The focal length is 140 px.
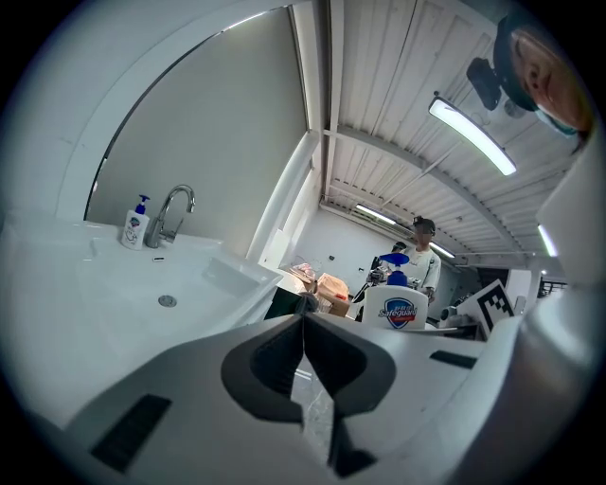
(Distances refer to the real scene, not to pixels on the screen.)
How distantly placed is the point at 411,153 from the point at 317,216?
3.019 meters

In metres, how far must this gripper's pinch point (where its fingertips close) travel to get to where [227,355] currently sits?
0.071

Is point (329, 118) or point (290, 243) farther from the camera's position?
point (290, 243)

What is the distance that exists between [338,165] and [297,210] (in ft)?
4.565

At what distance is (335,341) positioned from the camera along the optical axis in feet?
0.248

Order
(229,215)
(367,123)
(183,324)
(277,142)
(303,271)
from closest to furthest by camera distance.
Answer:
(183,324)
(229,215)
(277,142)
(367,123)
(303,271)

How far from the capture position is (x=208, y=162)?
0.680m

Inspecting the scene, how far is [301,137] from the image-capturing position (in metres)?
1.741

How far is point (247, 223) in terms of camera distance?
1.472 metres

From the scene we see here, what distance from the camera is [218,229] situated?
1.043 m

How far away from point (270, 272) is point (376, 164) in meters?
2.736

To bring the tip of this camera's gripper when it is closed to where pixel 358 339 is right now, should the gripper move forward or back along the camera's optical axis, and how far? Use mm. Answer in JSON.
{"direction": "back", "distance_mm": 40}

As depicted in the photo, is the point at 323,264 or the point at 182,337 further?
the point at 323,264

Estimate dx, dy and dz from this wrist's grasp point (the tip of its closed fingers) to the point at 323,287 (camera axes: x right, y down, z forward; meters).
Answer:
(0.378, 0.748, 2.416)

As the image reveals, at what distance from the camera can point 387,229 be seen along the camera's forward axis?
4.028 metres

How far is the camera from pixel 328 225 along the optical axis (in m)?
4.343

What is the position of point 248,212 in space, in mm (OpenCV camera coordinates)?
(-553, -322, 1395)

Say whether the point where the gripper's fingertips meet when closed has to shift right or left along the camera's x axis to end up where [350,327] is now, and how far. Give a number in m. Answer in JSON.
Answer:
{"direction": "right", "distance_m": 0.025}

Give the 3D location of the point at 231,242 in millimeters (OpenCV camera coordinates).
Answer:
(-691, -18, 1305)

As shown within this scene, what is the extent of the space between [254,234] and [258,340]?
1.795 m

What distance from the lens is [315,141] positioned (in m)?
1.762

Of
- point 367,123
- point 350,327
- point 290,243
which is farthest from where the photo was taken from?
point 290,243

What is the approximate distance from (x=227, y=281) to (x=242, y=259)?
0.725 ft

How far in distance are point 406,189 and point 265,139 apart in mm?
2937

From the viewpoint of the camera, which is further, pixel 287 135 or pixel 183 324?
pixel 287 135

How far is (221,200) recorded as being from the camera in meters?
0.934

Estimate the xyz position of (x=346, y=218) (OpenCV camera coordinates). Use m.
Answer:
(1.364, -0.797, 4.285)
